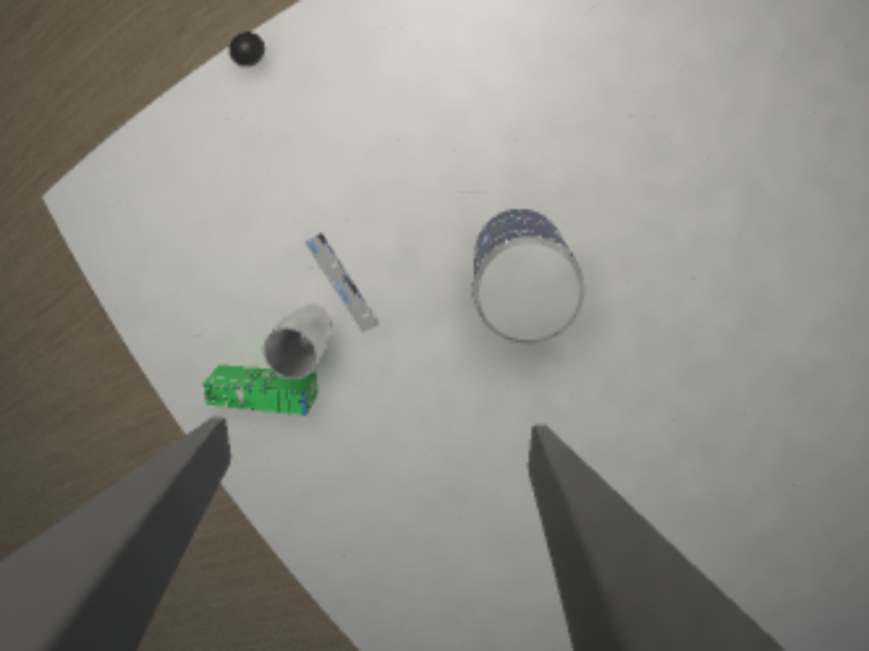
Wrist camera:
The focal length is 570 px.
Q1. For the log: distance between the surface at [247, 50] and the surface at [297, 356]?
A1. 26.0 centimetres

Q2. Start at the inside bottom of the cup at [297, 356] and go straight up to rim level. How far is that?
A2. 6.5 centimetres

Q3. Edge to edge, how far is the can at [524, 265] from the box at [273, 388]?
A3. 18.0 centimetres

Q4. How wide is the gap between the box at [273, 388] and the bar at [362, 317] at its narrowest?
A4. 6.5 centimetres

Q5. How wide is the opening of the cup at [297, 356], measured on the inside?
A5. 4.2 centimetres

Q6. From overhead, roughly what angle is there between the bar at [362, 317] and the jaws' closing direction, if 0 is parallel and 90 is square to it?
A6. 59 degrees

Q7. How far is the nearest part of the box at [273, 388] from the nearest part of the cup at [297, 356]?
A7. 2.8 centimetres

